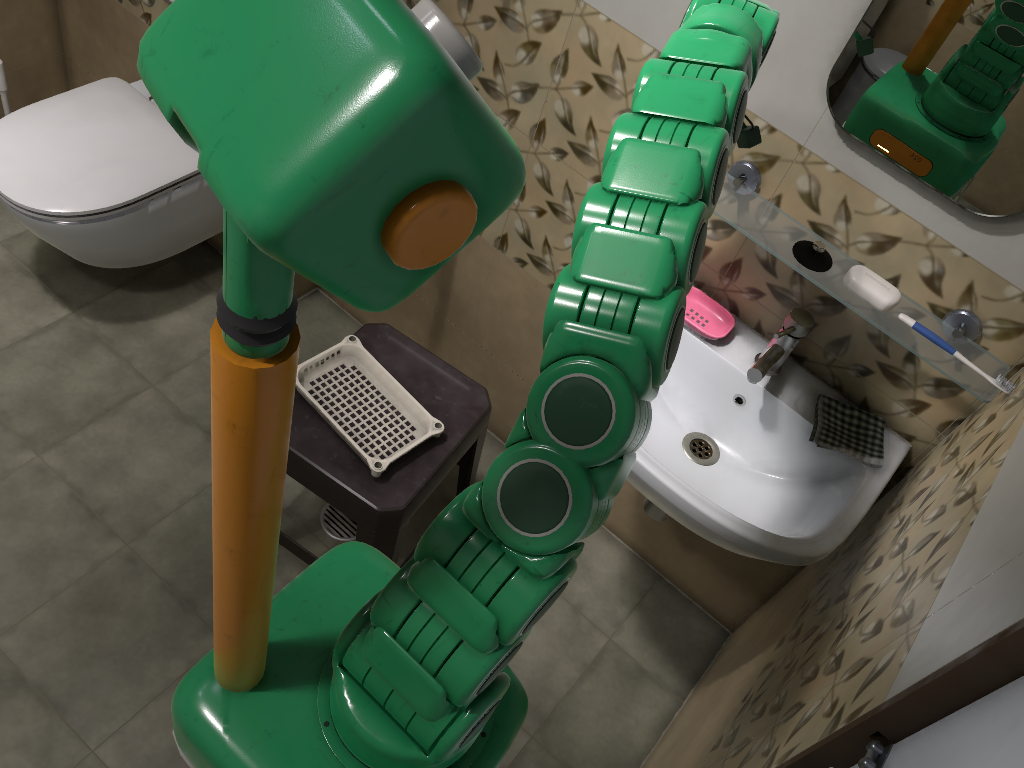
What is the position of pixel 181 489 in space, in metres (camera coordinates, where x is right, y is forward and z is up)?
(-0.730, 2.007, -0.233)

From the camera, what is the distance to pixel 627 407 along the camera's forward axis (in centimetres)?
75.0

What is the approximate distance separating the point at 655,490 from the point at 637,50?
0.713 metres

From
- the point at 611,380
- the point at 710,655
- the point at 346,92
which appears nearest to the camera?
the point at 346,92

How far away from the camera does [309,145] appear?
1.219ft

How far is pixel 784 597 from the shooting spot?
1.824m

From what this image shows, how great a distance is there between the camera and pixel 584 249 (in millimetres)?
787

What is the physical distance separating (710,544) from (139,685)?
1205 millimetres

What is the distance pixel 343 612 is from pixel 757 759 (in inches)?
20.79

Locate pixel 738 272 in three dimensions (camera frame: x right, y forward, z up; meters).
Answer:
(0.396, 1.588, 0.195)

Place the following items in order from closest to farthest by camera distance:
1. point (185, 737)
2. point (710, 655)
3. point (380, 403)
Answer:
point (185, 737), point (380, 403), point (710, 655)

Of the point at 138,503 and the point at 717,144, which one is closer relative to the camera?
the point at 717,144

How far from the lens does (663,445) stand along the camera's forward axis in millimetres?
1608

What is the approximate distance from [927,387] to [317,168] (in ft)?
4.401

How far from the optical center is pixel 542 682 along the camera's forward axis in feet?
6.378

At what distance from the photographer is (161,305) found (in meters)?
2.298

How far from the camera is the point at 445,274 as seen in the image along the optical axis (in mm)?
2092

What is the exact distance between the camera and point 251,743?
36.08 inches

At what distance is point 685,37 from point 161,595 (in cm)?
151.7

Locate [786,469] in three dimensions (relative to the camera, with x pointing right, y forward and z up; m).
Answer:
(0.481, 1.592, -0.150)

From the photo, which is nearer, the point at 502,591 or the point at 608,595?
the point at 502,591

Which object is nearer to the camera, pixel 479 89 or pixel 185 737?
pixel 185 737

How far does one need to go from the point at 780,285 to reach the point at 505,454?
92.8 cm
